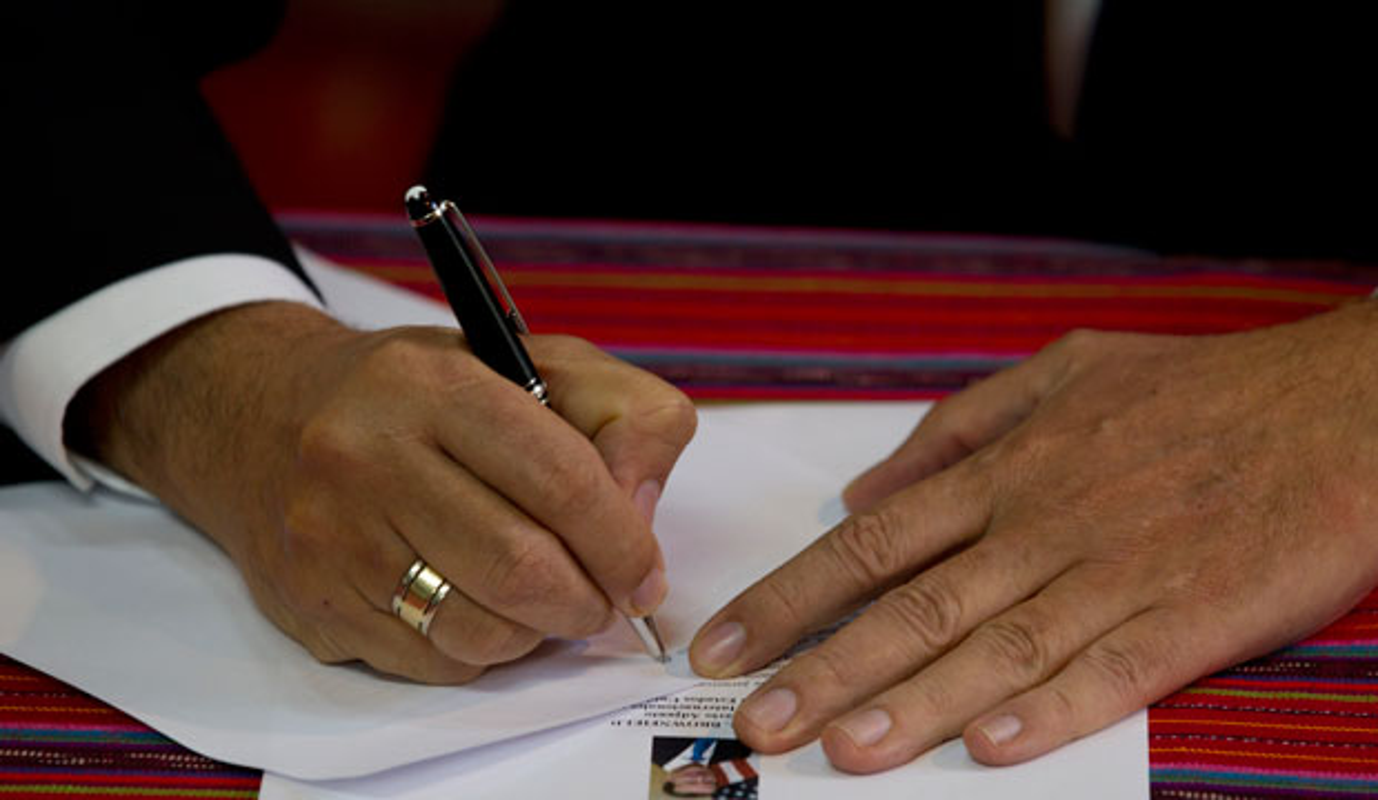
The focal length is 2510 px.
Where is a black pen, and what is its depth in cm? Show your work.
Location: (487, 316)
Opposite edges: (421, 187), (665, 658)
Size in the image = √((665 − 421)² + (658 − 187)²) = 530 px
Actual size ≈ 12.4 cm
Distance = focal length × actual size / size in the image = 2510 × 12.4 / 530 = 58.7 cm
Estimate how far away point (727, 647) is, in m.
0.615
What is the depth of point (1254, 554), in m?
0.608
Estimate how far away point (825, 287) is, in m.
0.798
